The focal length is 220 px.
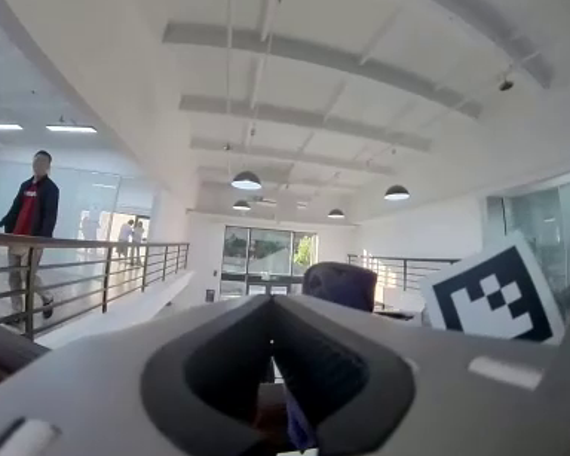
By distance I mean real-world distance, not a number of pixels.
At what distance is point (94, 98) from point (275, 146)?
4037 millimetres

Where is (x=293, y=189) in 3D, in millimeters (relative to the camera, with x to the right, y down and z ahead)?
(265, -1217, 7051)

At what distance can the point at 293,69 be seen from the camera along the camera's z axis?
278.6 centimetres

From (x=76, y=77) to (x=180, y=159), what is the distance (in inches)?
136.51

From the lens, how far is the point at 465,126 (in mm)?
3676

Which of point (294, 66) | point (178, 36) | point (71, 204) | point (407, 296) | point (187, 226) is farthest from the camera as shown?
point (187, 226)

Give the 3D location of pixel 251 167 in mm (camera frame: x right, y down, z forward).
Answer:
(-933, -1693, 6062)

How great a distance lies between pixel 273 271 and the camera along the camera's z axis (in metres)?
7.328

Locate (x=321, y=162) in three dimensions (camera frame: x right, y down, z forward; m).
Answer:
(0.920, -1.609, 5.396)

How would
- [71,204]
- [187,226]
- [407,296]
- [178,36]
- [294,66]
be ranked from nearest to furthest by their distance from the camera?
[178,36] → [294,66] → [71,204] → [407,296] → [187,226]

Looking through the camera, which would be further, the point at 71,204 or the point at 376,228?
the point at 376,228

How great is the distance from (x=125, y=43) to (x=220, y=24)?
3.907ft

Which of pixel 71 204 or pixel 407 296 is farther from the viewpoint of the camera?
pixel 407 296

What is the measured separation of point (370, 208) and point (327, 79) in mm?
4342

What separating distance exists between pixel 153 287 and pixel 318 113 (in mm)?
4700

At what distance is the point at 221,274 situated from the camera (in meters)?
7.047

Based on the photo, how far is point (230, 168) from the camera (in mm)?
6118

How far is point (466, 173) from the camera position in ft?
12.297

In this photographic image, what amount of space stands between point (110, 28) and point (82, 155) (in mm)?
4217

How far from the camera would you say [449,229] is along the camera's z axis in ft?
14.448

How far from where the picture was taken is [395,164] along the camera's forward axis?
5452mm

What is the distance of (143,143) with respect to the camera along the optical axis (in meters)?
2.597
